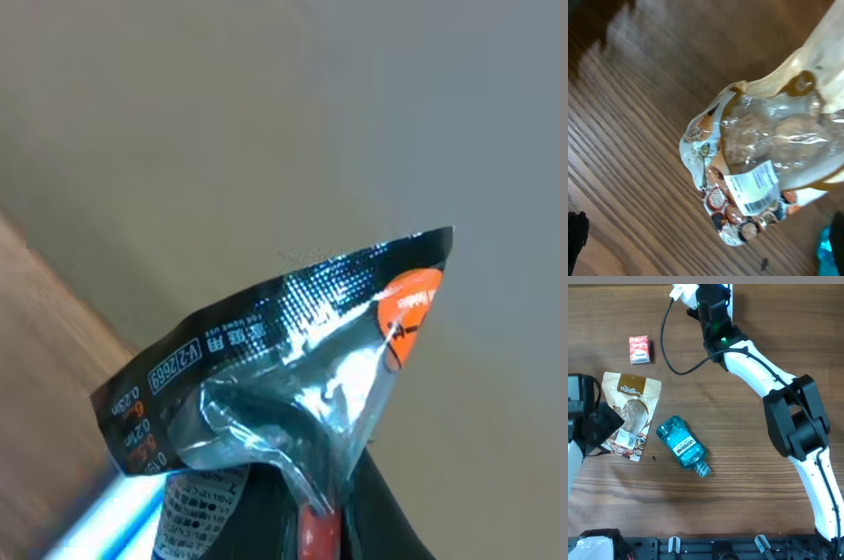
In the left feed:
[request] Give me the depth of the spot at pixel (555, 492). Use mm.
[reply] I'd estimate 234 millimeters.
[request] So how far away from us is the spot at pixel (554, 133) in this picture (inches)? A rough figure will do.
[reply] It's about 7 inches away.
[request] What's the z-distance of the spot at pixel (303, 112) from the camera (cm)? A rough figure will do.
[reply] It's 19 centimeters away.
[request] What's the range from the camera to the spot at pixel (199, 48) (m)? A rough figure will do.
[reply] About 0.20 meters from the camera.
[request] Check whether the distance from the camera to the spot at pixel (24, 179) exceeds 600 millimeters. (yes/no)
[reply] no
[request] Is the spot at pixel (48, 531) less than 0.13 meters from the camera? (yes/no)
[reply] no
